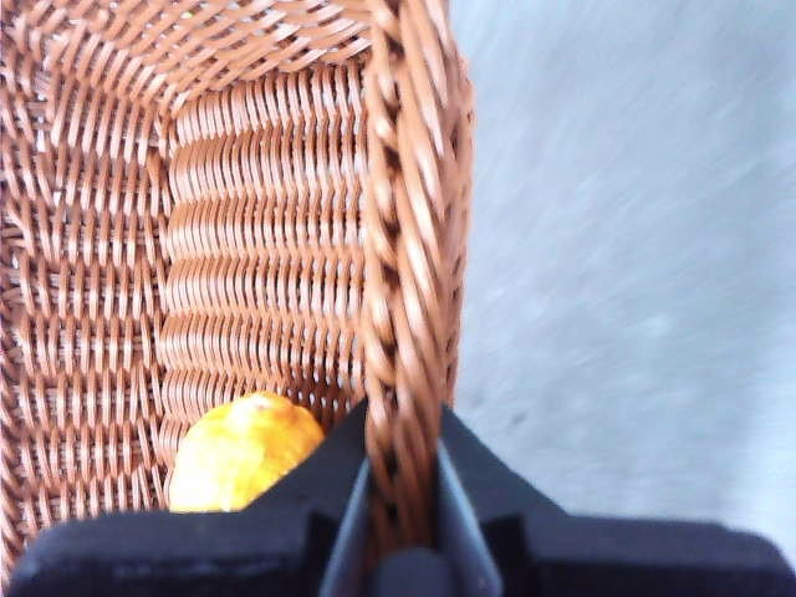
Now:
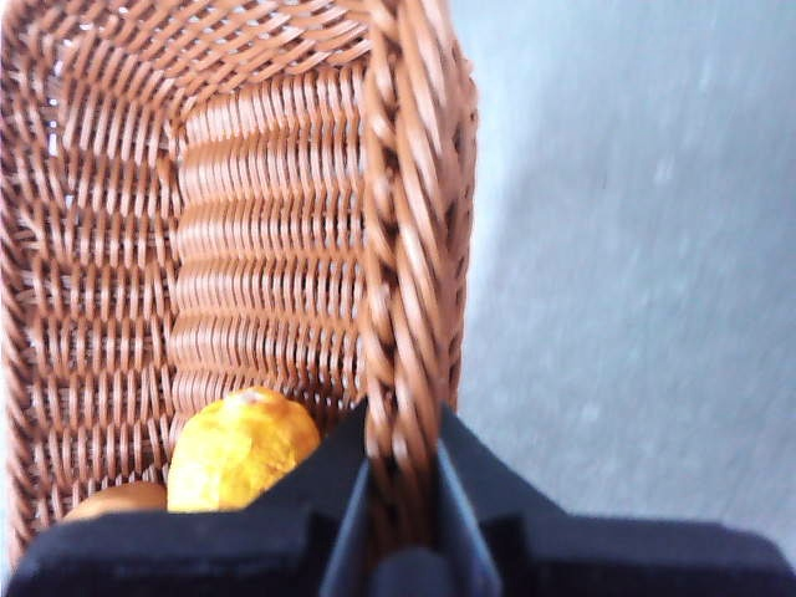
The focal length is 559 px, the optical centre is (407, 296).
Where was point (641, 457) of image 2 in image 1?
[724, 382]
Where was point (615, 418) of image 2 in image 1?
[689, 332]
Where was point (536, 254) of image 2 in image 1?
[580, 112]
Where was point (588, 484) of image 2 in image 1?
[652, 417]
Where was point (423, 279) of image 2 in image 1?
moved
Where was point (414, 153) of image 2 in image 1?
moved
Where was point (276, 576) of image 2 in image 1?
on the gripper
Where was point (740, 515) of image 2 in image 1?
out of view
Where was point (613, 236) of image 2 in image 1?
[691, 83]
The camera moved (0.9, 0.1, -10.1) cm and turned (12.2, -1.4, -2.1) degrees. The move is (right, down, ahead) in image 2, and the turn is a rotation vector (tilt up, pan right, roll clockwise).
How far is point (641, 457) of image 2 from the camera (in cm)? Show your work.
In image 1: (724, 382)
Lens distortion: small
Without the rotation = (724, 382) rotated by (-12.2, 1.4, 2.1) degrees = (757, 525)
Disparity in x = 757 - 641 = 116 px
Pixels from centre = 757 - 407 = 350 px
Depth = (focal length * move right - pixels from centre * move ahead) / disparity = (559 * 0.9 - 350 * (-10.1)) / 116 = (503.1 - (-3535)) / 116 = 4038.1 / 116 = 34.8 cm
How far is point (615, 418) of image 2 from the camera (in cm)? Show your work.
In image 1: (689, 332)
Lens distortion: small
Without the rotation = (689, 332) rotated by (-12.2, 1.4, 2.1) degrees = (714, 468)
Disparity in x = 714 - 615 = 99 px
Pixels from centre = 714 - 407 = 307 px
Depth = (focal length * move right - pixels from centre * move ahead) / disparity = (559 * 0.9 - 307 * (-10.1)) / 99 = (503.1 - (-3100.7)) / 99 = 3603.8 / 99 = 36.4 cm
